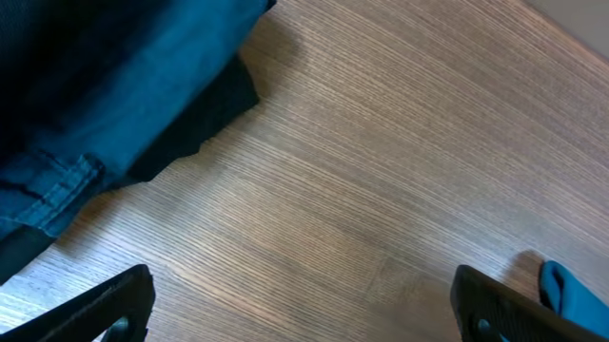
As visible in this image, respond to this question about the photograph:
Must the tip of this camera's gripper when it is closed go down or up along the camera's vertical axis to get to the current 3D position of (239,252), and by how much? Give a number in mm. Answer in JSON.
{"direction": "down", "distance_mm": 34}

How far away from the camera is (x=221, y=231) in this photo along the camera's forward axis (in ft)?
0.846

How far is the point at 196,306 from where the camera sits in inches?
10.02

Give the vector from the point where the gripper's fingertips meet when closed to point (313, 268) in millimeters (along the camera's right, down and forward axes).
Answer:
(9, 51, 174)

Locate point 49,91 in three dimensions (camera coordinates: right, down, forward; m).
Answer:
(-0.127, -0.040, 0.152)

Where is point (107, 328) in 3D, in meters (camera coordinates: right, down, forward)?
(-0.048, 0.038, 0.074)

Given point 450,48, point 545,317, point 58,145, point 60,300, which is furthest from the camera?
point 450,48

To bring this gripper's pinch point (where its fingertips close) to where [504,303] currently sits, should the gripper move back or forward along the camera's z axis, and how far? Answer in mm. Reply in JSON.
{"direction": "back", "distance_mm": 24}

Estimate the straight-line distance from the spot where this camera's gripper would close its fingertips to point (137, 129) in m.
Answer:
0.124

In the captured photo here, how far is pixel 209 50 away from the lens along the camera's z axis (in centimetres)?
17.0

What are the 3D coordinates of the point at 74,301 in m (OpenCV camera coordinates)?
(-0.052, 0.029, 0.069)

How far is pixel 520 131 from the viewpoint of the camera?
30.0 cm

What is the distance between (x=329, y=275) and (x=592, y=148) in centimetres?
29.7

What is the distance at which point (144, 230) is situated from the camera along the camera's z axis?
249mm

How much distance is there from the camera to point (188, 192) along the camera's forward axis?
0.254 m

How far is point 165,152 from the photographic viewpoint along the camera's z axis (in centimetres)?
20.7

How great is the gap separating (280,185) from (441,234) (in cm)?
15.7

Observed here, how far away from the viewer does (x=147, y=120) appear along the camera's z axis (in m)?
0.164

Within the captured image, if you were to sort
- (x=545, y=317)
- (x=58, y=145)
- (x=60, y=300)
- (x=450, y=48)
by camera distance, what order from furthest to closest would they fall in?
(x=450, y=48) → (x=60, y=300) → (x=58, y=145) → (x=545, y=317)

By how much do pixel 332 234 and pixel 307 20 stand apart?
189mm

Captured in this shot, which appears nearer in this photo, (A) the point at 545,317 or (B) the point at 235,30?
(A) the point at 545,317

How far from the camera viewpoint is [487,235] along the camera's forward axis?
0.964ft

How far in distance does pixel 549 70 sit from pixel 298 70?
0.829 feet

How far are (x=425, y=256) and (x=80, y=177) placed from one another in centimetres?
27.0

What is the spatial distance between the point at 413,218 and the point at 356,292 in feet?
0.276

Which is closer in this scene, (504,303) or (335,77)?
(504,303)

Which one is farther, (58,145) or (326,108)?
(326,108)
